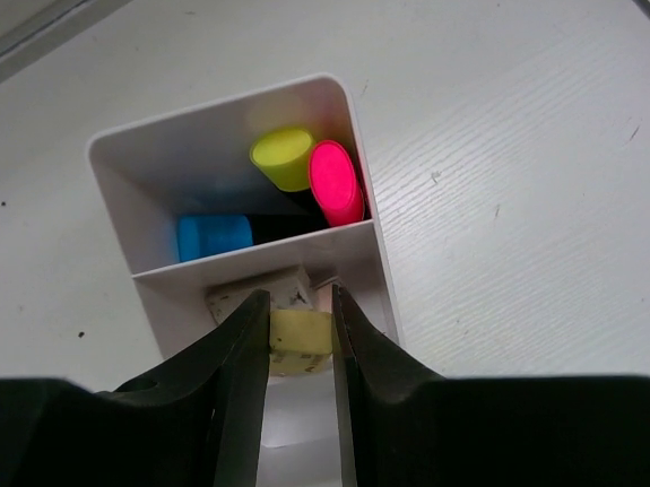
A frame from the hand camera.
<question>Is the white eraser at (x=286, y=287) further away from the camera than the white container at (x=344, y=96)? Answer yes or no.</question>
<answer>yes</answer>
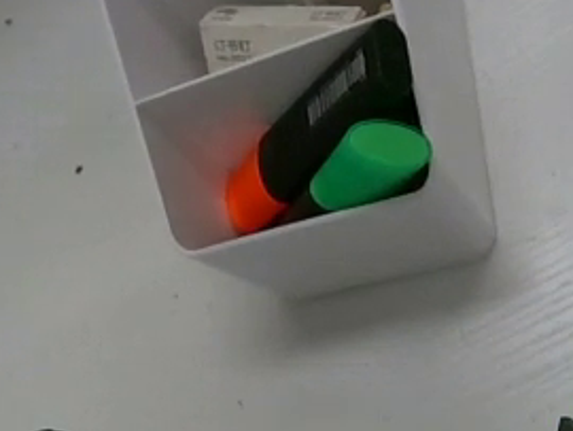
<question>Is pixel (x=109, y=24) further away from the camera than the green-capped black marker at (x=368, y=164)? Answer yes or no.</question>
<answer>yes</answer>
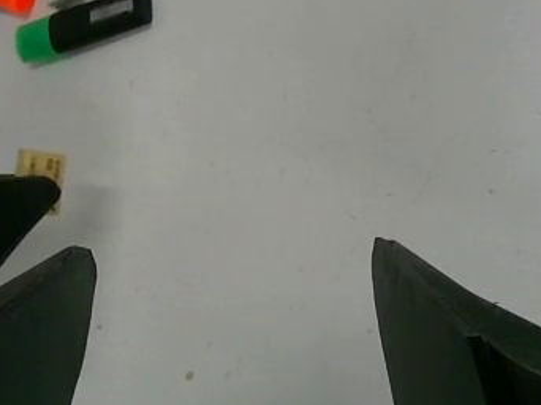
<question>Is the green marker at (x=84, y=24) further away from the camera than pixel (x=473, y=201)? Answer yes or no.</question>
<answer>yes</answer>
